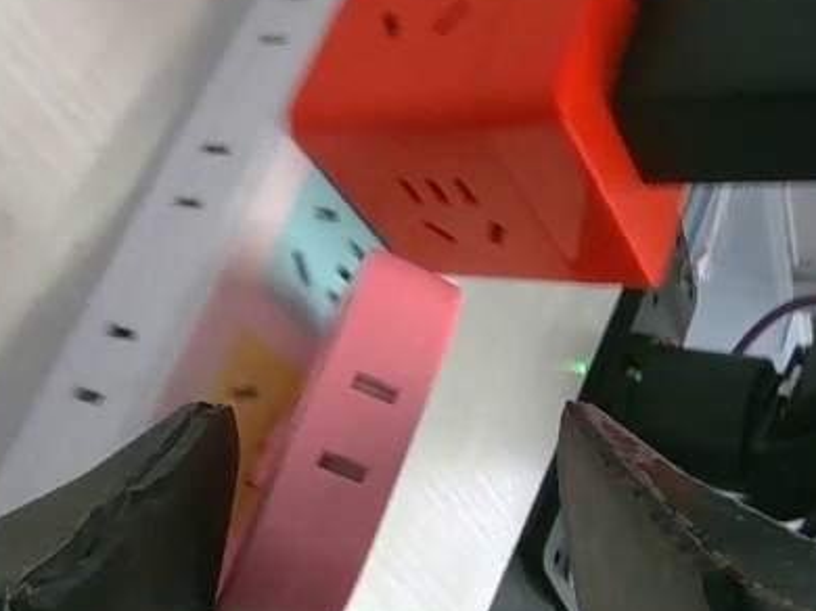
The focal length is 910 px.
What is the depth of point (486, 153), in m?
0.166
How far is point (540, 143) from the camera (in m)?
0.158
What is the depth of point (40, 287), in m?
0.173
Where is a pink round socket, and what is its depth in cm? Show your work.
Pixel: (333, 461)
Opposite edges: (280, 429), (395, 474)
Size in the image = sqrt((395 - 280)**2 + (474 - 429)**2) = 123 px
Real size ~ 1.9 cm
Distance = focal length * real size / size in the image = 910 * 1.9 / 123 = 14.1 cm
